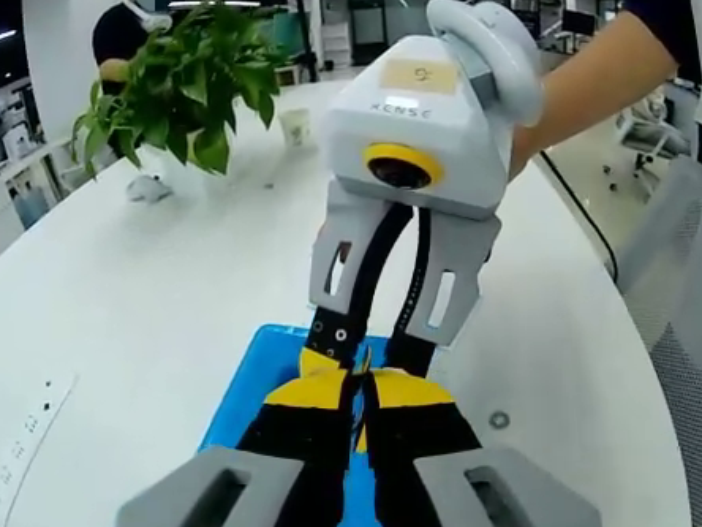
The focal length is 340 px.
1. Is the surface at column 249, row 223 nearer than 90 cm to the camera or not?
yes
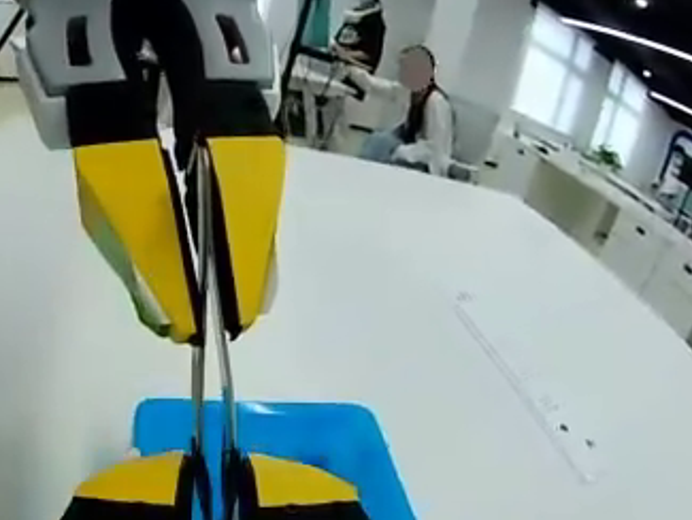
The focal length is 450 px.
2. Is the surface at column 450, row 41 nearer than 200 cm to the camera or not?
no
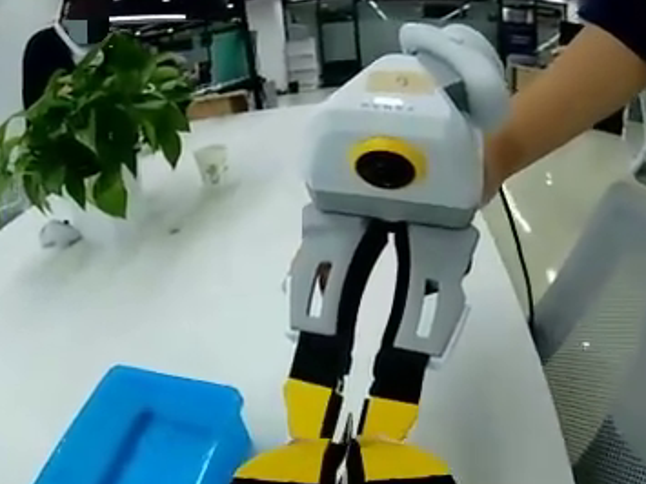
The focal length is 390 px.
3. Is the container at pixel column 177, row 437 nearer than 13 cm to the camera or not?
no
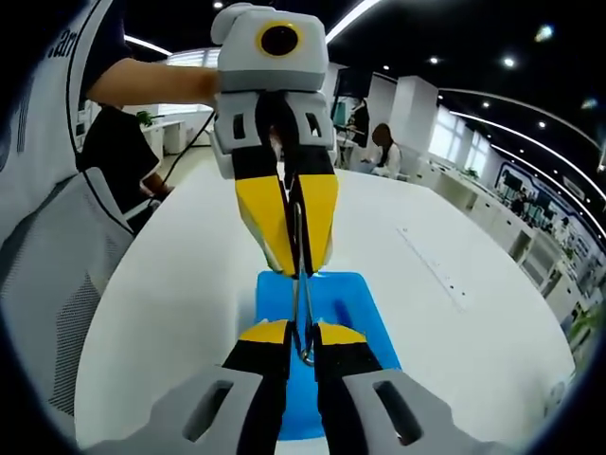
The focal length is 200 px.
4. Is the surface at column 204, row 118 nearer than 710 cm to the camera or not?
yes
